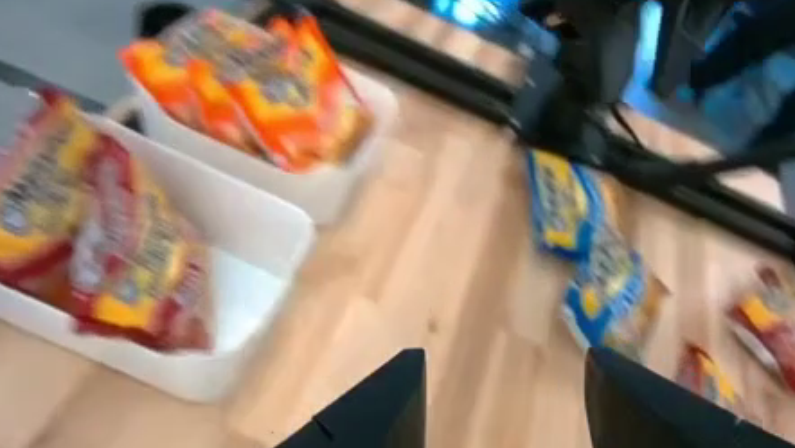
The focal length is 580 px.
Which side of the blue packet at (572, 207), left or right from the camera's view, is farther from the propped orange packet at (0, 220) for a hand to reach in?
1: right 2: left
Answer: 1
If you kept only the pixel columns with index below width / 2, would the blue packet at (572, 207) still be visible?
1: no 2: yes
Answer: 1
